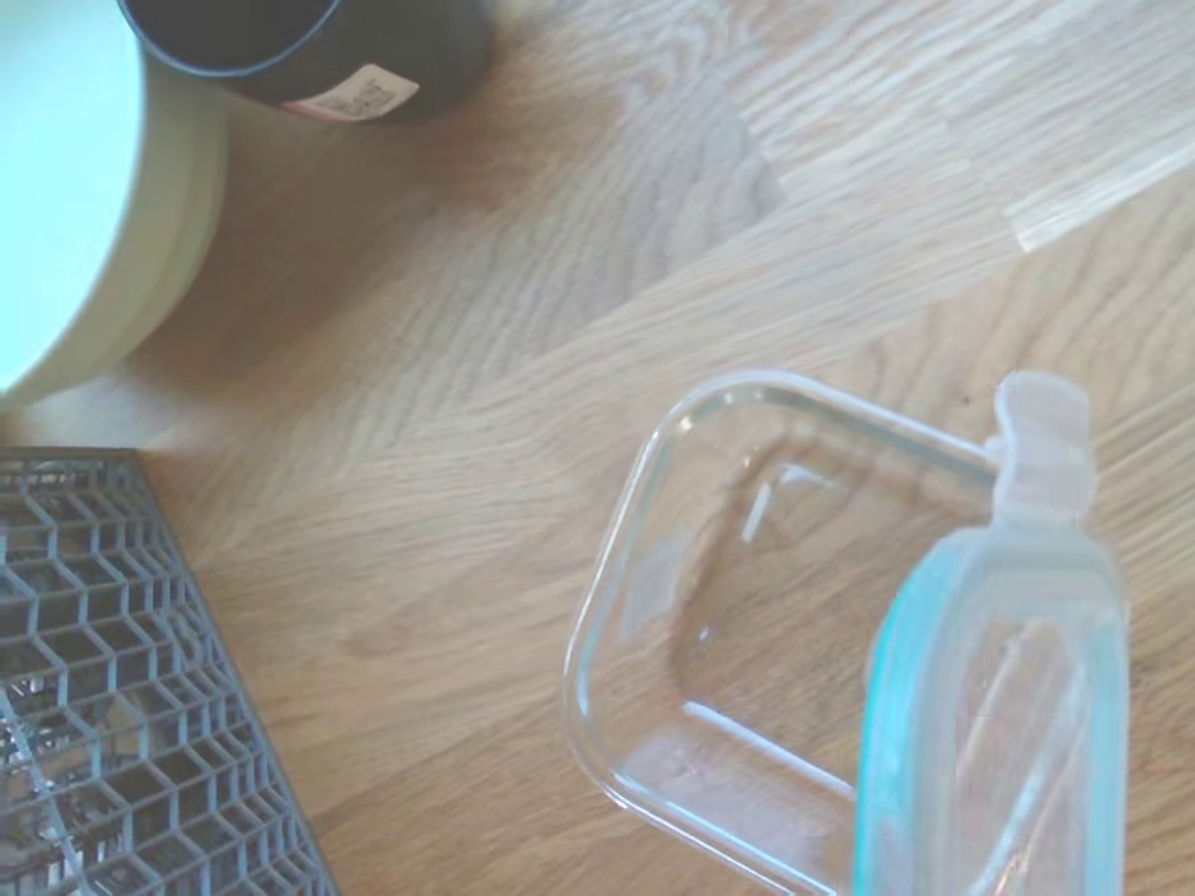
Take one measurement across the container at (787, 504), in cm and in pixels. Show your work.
Real span ~ 16.6 cm
Edges: (577, 628), (1124, 639)
Apparent span = sqrt((1124 - 577)**2 + (639 - 628)**2) = 547 px
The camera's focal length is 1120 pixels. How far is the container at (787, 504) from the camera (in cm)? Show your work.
Depth = focal length * real span / apparent span = 1120 * 16.6 / 547 = 34.0 cm
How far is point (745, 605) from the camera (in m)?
0.355
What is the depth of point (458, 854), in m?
0.391
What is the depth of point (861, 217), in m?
0.342
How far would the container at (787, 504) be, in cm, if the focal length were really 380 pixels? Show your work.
Depth = focal length * real span / apparent span = 380 * 16.6 / 547 = 11.5 cm
